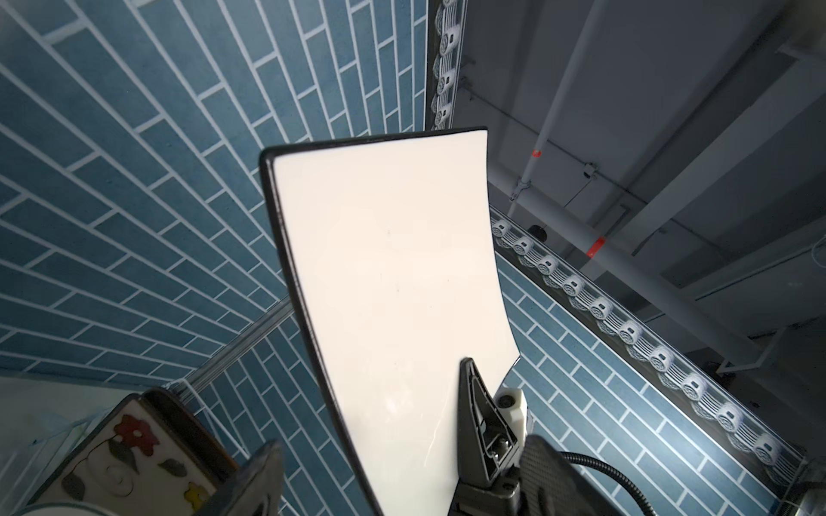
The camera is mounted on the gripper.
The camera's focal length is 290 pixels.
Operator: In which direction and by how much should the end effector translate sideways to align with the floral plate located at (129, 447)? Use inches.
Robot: 10.0 inches left
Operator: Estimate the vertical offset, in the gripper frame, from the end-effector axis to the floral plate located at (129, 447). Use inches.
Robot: 6.4 inches down
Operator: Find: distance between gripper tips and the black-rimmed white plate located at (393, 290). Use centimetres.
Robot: 7.1 centimetres
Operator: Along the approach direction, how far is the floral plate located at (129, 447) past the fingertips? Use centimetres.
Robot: 12.0 centimetres
